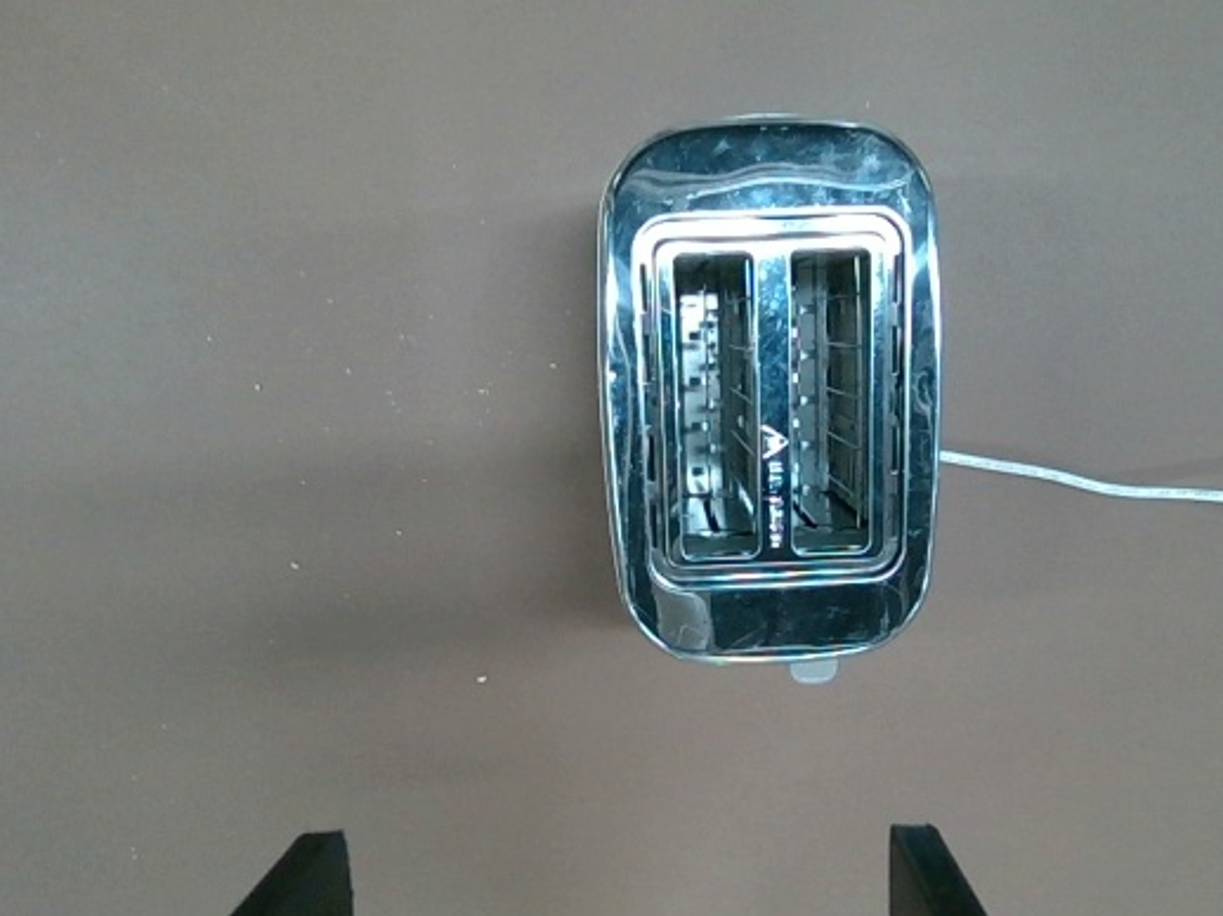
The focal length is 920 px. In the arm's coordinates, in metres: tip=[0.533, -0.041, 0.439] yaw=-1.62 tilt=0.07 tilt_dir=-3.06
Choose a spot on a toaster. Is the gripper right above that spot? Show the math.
Toaster: pixel (775, 393)
Where the gripper would land: (646, 534)
Error right in the picture ≈ 0.059 m
Error up in the picture ≈ 0.064 m
Picture right, in the arm's axes = (cos(yaw), sin(yaw)) = (cos(-1.62), sin(-1.62)) = (-0.049, -0.999)
Picture up, in the arm's axes = (-sin(yaw), cos(yaw)) = (0.999, -0.049)
Move = error right × picture right + error up × picture up = 0.059 × (-0.049, -0.999) + 0.064 × (0.999, -0.049) = (0.061, -0.062) m
Target = tip + move = (0.533, -0.041) + (0.061, -0.062) = (0.594, -0.103) m
Distance to move = √(0.061² + (-0.062)²) = 0.087 m
Lined up (within 0.02 m)? 0.087 ≥ 0.02, so no
